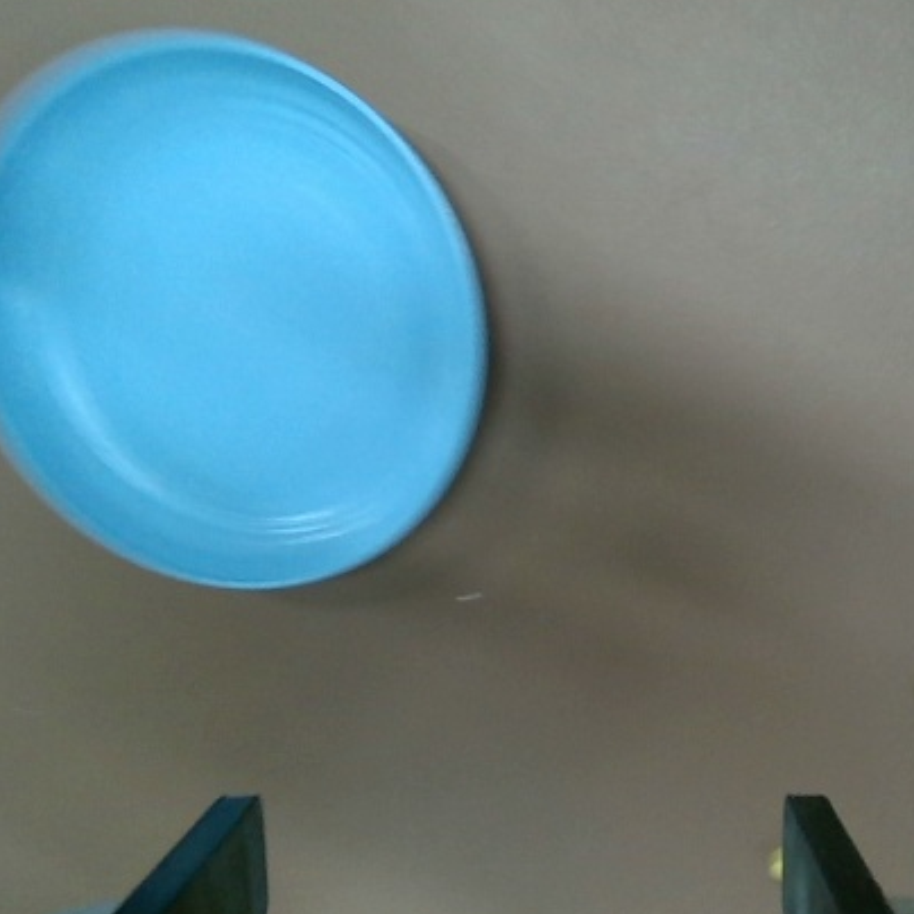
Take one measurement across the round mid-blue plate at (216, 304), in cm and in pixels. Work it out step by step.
Actual size ~ 19.9 cm
Opposite edges: (217, 35), (217, 584)
Apparent size = 584 - 35 = 549 px
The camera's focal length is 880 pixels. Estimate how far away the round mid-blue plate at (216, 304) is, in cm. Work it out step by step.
Distance = focal length * actual size / apparent size = 880 * 19.9 / 549 = 31.9 cm
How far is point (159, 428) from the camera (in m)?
0.35
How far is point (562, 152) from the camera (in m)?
0.31
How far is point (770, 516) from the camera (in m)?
0.34
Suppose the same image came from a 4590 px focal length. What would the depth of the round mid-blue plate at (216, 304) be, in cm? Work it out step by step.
Distance = focal length * actual size / apparent size = 4590 * 19.9 / 549 = 166.4 cm
